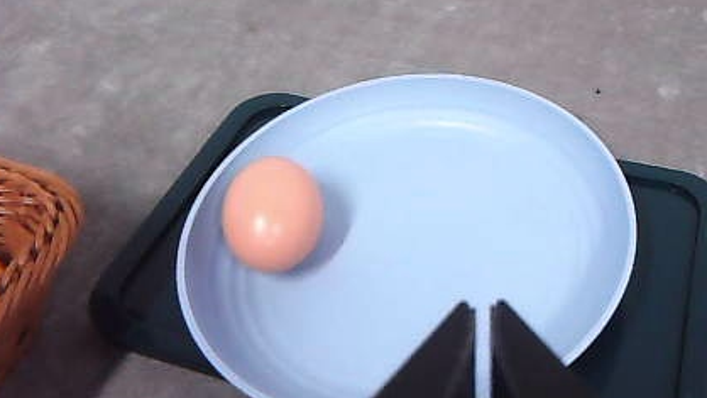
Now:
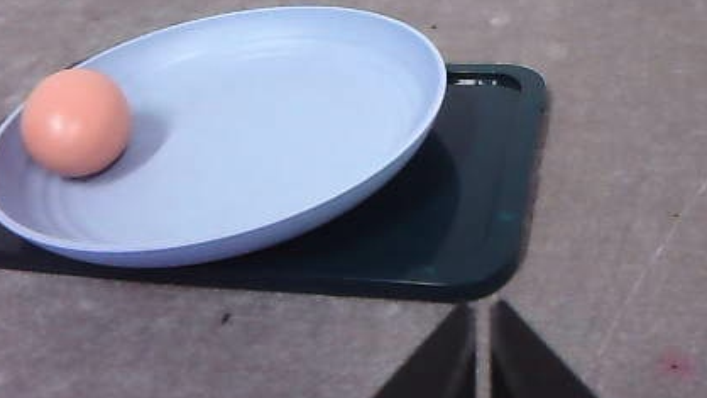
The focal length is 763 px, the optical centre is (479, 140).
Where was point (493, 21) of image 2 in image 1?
[661, 91]
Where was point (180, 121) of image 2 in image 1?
[361, 205]
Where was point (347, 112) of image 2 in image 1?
[521, 221]
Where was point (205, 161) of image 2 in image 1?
[383, 267]
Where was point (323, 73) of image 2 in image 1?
[494, 161]
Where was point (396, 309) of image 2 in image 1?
out of view
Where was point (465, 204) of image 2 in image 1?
[647, 367]
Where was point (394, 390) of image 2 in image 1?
on the gripper
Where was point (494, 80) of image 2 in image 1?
[671, 189]
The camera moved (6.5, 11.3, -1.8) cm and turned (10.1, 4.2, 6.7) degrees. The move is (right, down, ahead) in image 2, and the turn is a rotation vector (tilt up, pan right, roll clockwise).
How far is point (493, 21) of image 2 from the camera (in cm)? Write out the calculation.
Match in image 1: (661, 91)
Lens distortion: small
With the camera's turn undone = (661, 91) rotated by (-10.1, -4.2, -6.7) degrees = (604, 208)
Disparity in y = 208 − 21 = 187 px
Pixels from centre = 208 − 140 = 68 px
Depth = (focal length × move down − pixels from centre × move ahead) ÷ disparity = (763 × 11.3 − 68 × (-1.8)) ÷ 187 = (8621.9 − (-122.4)) ÷ 187 = 8744.3 ÷ 187 = 46.8 cm
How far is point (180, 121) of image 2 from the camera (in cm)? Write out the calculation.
Match in image 1: (361, 205)
Lens distortion: small
With the camera's turn undone = (361, 205) rotated by (-10.1, -4.2, -6.7) degrees = (315, 363)
Disparity in y = 363 − 121 = 242 px
Pixels from centre = 363 − 140 = 223 px
Depth = (focal length × move down − pixels from centre × move ahead) ÷ disparity = (763 × 11.3 − 223 × (-1.8)) ÷ 242 = (8621.9 − (-401.4)) ÷ 242 = 9023.3 ÷ 242 = 37.3 cm
